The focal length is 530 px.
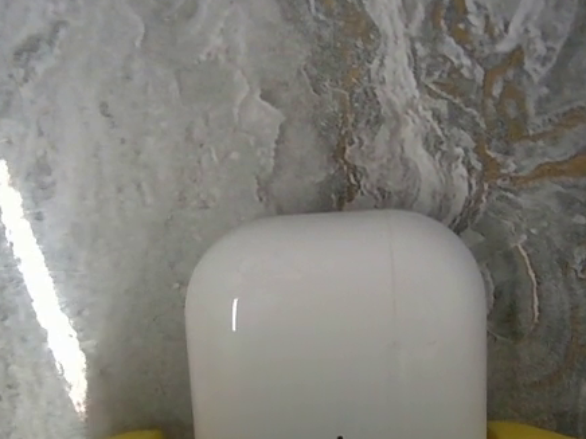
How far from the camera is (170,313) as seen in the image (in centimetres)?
9.1

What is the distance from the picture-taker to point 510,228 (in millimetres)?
88

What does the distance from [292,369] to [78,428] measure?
4.8cm

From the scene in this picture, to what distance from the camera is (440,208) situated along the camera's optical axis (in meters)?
0.09

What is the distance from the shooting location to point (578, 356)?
0.292ft

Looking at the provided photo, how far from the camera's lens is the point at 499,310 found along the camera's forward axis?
89 millimetres

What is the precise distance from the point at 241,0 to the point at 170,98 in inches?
0.77

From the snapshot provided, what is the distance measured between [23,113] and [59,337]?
0.126 ft

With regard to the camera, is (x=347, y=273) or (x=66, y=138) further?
(x=66, y=138)

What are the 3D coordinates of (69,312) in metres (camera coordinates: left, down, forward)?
(0.039, 0.016, 0.092)

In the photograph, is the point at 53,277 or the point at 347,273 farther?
the point at 53,277

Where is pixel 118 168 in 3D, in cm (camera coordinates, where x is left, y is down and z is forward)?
(2.9, -0.8, 9.0)

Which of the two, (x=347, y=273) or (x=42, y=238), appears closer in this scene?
(x=347, y=273)

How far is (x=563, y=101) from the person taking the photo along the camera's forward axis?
0.09 metres

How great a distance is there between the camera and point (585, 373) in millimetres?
89

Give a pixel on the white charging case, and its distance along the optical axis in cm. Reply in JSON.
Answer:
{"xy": [335, 371], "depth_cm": 7.0}

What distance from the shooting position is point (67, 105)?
0.09m

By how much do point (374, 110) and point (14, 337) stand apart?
0.07 m
